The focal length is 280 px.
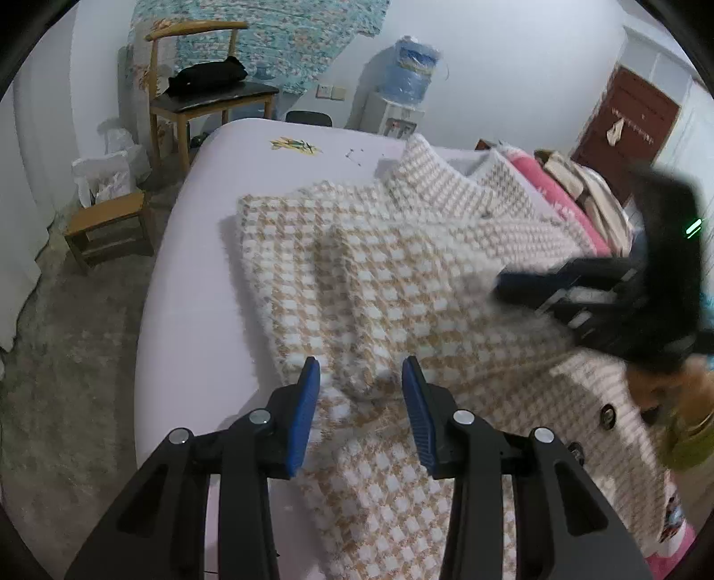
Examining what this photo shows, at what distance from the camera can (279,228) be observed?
0.17 metres

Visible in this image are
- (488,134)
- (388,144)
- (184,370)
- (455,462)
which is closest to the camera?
(455,462)

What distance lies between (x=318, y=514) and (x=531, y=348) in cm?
15.8

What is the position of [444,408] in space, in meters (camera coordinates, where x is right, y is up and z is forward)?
(0.028, -0.035, 0.080)

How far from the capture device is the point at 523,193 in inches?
12.34

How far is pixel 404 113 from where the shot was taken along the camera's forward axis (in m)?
1.19

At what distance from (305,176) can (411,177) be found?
108mm

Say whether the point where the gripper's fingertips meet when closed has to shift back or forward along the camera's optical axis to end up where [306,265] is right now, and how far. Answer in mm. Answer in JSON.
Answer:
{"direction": "forward", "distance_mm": 31}

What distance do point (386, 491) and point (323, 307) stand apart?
10.1 cm

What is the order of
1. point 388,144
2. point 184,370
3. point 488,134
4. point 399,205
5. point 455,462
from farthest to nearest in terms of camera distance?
point 488,134
point 388,144
point 399,205
point 184,370
point 455,462

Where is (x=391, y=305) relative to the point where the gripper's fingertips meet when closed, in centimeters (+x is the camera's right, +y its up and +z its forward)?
(1.8, 3.2, 1.4)

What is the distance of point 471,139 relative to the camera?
155.5 cm

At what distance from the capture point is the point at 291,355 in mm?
125

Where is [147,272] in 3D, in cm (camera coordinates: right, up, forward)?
(-61.7, 8.1, 63.1)

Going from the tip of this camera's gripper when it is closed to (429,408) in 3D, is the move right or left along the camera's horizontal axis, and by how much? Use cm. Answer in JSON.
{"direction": "right", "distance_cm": 2.3}

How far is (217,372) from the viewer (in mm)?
129

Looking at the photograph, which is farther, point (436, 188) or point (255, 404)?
point (436, 188)

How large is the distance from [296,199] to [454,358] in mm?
146

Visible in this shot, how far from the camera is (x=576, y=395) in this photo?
6.33 inches

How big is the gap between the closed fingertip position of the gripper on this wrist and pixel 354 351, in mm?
11

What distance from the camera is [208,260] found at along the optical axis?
16.8 cm

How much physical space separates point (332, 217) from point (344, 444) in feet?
0.48

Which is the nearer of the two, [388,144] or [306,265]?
[306,265]

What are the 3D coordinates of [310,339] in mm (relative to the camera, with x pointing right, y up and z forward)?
(-23, -19, 132)

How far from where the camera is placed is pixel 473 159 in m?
0.33

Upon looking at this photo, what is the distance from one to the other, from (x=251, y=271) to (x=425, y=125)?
5.645 ft
